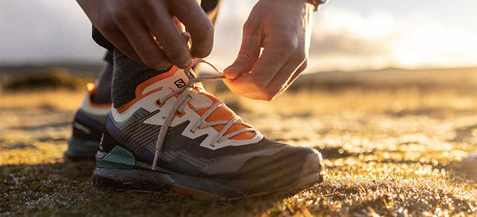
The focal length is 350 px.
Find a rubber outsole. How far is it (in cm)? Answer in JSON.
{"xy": [208, 185], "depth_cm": 42.3}
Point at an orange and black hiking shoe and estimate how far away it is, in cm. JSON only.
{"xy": [195, 145], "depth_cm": 45.9}
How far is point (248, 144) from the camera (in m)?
0.453
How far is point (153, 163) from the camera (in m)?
0.466
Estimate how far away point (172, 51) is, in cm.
38.7
